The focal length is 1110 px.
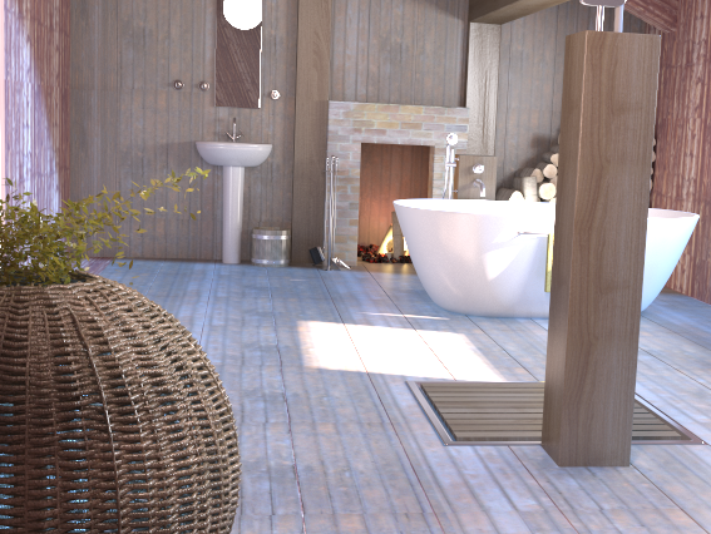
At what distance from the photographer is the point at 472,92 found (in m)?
8.96

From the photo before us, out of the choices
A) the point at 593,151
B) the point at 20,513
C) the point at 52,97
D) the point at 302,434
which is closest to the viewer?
the point at 20,513

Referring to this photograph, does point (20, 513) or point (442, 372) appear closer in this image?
point (20, 513)

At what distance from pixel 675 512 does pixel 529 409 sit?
121cm

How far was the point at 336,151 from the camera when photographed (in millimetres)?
8811

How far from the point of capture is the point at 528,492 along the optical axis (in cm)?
351

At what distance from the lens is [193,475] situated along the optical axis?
2427 mm

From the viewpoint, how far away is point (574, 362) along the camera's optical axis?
3.74 metres

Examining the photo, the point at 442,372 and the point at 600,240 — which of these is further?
the point at 442,372

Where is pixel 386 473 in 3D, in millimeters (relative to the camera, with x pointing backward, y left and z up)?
(-3672, -105, -682)

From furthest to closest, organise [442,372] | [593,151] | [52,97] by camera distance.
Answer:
[52,97] → [442,372] → [593,151]

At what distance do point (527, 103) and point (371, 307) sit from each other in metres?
2.99

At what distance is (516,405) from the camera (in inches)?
180

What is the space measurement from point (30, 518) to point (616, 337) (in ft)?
7.10

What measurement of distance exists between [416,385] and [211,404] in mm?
2449

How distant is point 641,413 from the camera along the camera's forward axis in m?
4.52

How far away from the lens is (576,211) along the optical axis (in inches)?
144

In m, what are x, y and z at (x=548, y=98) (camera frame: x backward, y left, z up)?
(-9.12, -1.60, 1.40)

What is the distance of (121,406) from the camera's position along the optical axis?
2.34m

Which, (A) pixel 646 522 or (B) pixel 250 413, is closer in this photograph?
(A) pixel 646 522

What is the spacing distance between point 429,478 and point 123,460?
5.04 ft

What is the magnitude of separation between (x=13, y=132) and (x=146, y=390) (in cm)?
483

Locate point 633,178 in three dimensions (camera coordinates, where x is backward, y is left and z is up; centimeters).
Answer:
(-367, -93, 30)
